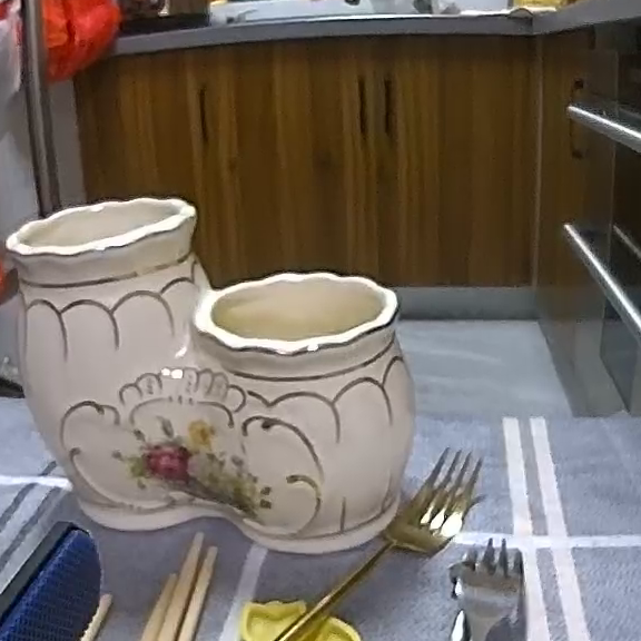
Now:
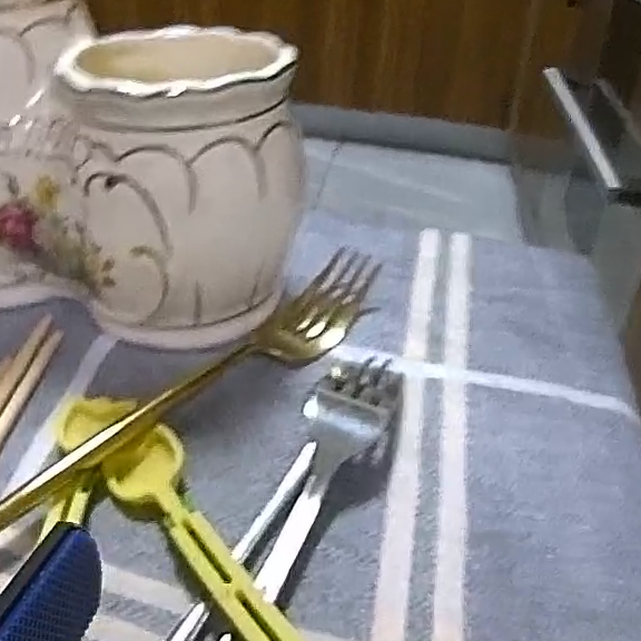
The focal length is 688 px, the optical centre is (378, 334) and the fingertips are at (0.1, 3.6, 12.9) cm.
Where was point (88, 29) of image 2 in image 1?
[206, 282]
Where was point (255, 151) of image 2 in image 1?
[382, 386]
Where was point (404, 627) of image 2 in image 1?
out of view
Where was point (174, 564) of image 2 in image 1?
out of view
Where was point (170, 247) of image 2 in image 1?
[322, 473]
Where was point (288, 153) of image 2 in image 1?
[403, 380]
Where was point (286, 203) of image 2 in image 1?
[407, 422]
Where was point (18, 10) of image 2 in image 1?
[151, 272]
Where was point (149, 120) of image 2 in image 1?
[296, 371]
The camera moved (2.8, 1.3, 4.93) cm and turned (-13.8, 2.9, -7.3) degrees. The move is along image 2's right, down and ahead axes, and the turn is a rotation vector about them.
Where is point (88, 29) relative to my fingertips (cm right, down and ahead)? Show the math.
In image 1: (206, 282)
Lens distortion: too large to triangulate
Depth by eye ≈ 22.2 cm
Right of the camera ≈ -10.8 cm
Down from the camera ≈ -11.4 cm
From the fingertips = (right, down, depth) - fingertips = (-10.8, -11.4, 22.2) - (0.1, 3.6, 12.9) = (-10.9, -15.0, 9.3) cm
Would closing now pinch that exact spot? no
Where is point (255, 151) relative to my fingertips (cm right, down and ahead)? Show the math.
In image 1: (382, 386)
Lens distortion: small
Without the rotation = (382, 386) rotated by (13.8, -2.9, 7.3) degrees = (351, 217)
Shift in x = 351 - 255 = 96 px
Pixels from centre = 351 - 378 = -27 px
Depth = (focal length · move right - pixels from centre · move ahead) / shift = (688 · 2.8 - (-27) · 4.93) / 96 = (1926.4 - (-133.11)) / 96 = 2059.51 / 96 = 21.5 cm
Right of the camera ≈ -4.0 cm
Down from the camera ≈ -5.9 cm
From the fingertips = (right, down, depth) - fingertips = (-4.0, -5.9, 21.5) - (0.1, 3.6, 12.9) = (-4.1, -9.5, 8.6) cm
Would closing now pinch that exact spot? no
